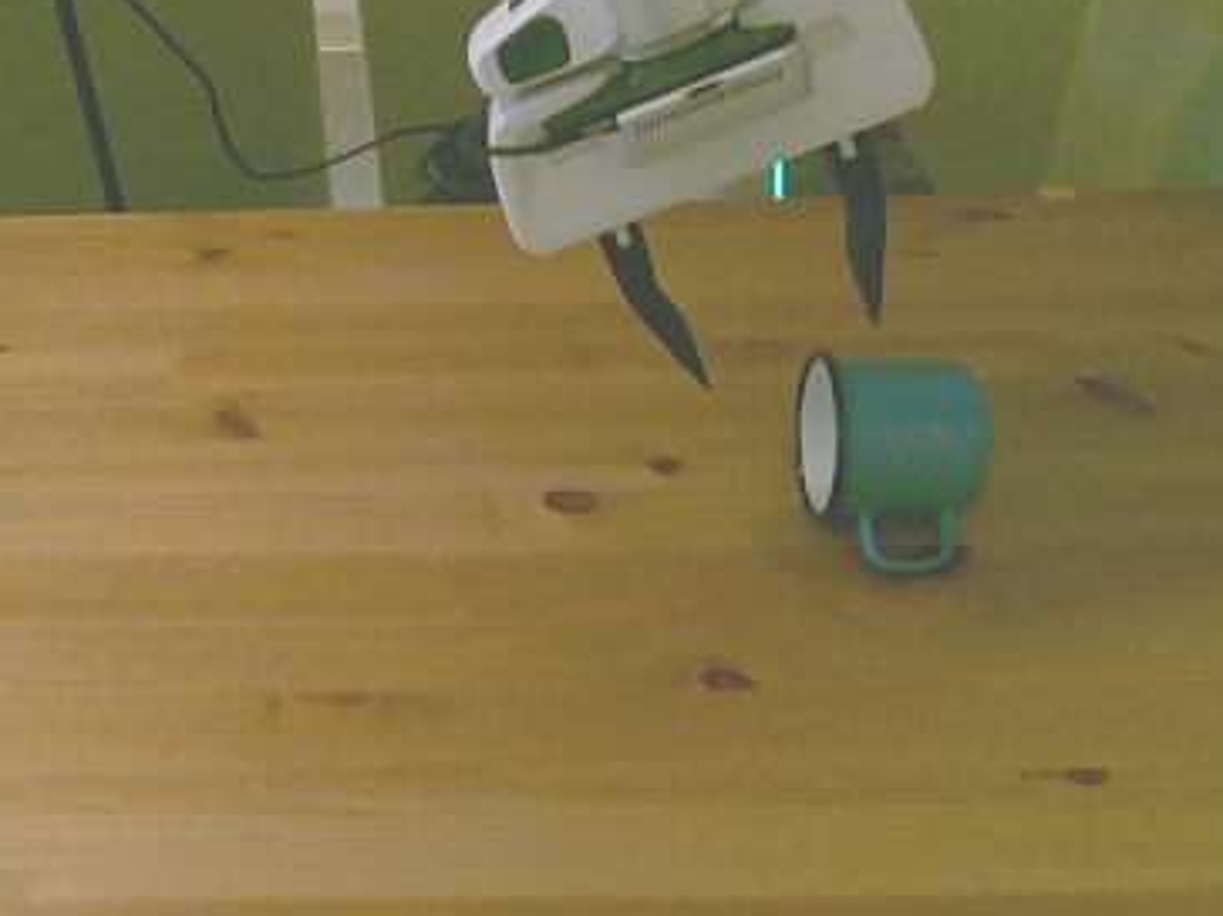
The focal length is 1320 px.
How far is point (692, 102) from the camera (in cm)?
57.8
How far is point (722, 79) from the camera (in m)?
0.577
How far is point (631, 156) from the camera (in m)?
0.587
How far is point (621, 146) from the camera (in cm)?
58.5
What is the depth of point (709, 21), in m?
0.556
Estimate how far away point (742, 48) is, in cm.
57.1
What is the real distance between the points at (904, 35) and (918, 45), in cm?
0.8
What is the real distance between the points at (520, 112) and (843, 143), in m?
0.148
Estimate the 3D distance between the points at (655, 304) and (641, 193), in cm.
5.9
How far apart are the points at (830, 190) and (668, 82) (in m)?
0.093
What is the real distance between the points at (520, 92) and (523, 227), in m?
0.064
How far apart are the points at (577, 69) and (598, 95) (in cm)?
1.8
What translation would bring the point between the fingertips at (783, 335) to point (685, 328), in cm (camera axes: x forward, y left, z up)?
-1.5, 5.0, 0.4
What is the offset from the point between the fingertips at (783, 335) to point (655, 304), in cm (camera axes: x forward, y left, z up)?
-2.0, 6.5, 1.5
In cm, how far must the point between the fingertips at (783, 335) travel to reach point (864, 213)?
7.4
